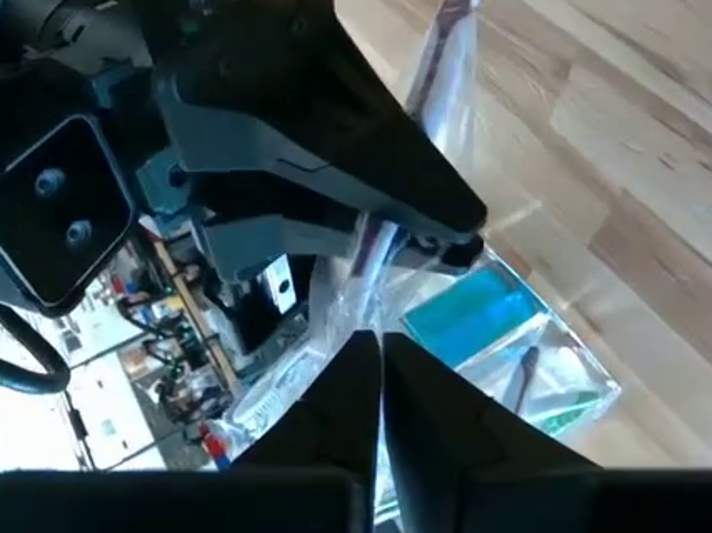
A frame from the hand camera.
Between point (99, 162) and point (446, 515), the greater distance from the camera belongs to point (99, 162).
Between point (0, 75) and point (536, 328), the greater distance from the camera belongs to point (536, 328).
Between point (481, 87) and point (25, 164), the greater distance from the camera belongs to point (481, 87).
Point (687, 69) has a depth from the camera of 19 centimeters.
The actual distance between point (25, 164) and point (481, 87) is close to 23 centimeters.
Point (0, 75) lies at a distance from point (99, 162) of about 3 centimeters.
